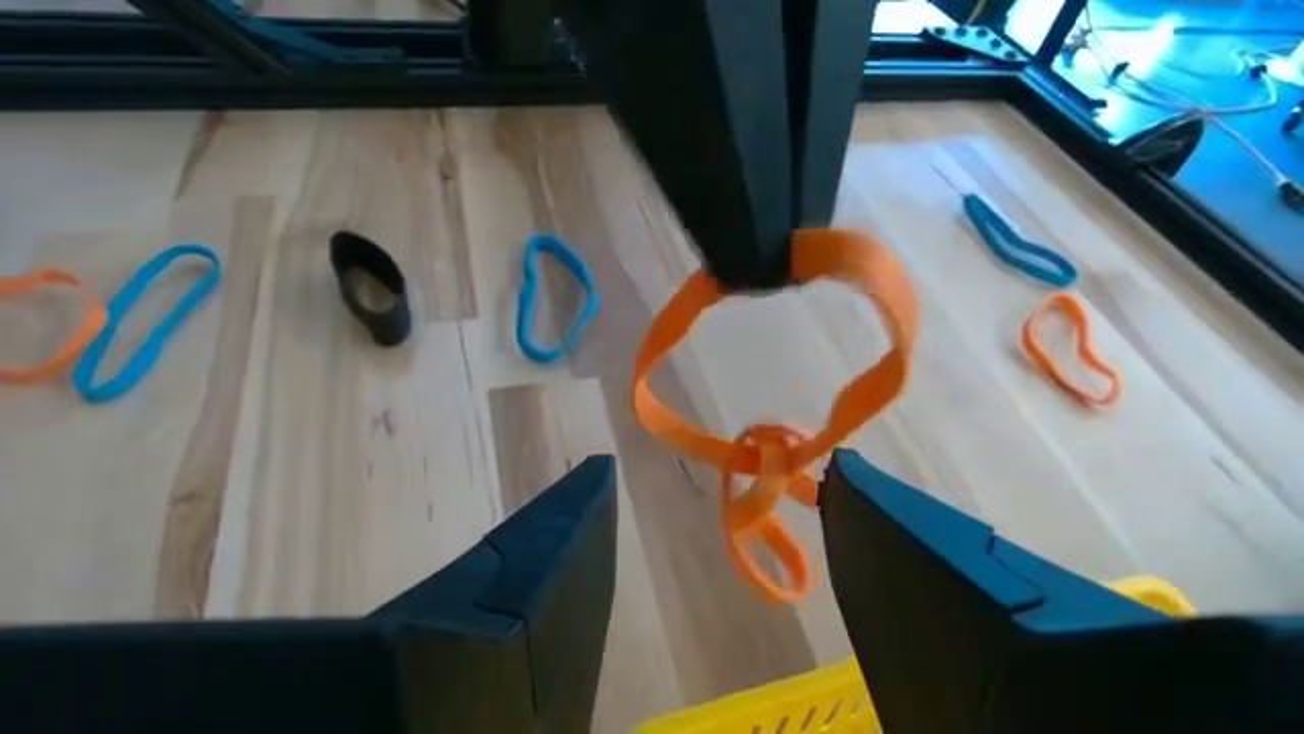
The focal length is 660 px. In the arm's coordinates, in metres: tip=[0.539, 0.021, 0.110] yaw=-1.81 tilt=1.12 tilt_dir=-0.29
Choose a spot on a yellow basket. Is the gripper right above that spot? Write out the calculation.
Yellow basket: pixel (818, 702)
Where the gripper would land: (727, 478)
Offset right in the image ≈ 0.031 m
Offset up in the image ≈ -0.014 m
Image right, in the arm's axes = (cos(yaw), sin(yaw)) = (cos(-1.81), sin(-1.81)) = (-0.237, -0.972)
Image up, in the arm's axes = (-sin(yaw), cos(yaw)) = (0.972, -0.237)
Move = offset right × image right + offset up × image up = 0.031 × (-0.237, -0.972) + (-0.014) × (0.972, -0.237) = (-0.021, -0.027) m
New position = tip + move = (0.539, 0.021) + (-0.021, -0.027) = (0.518, -0.006) m
Distance to move = √((-0.021)² + (-0.027)²) = 0.034 m
Lined up (within 0.02 m)? 0.034 ≥ 0.02, so no
